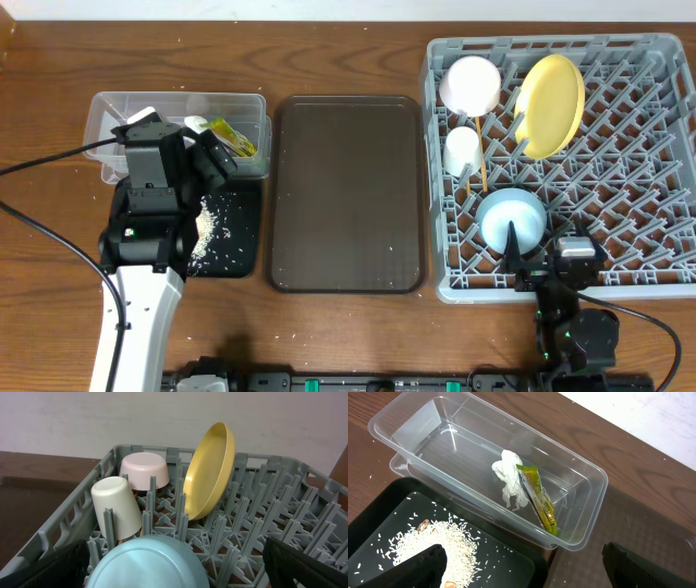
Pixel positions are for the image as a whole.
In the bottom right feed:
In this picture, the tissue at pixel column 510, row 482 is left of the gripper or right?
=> left
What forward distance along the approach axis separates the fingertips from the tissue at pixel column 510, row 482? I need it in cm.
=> approximately 21.1cm
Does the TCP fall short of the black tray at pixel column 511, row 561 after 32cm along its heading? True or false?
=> false
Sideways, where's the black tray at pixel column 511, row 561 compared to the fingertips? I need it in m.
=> left by 0.018m
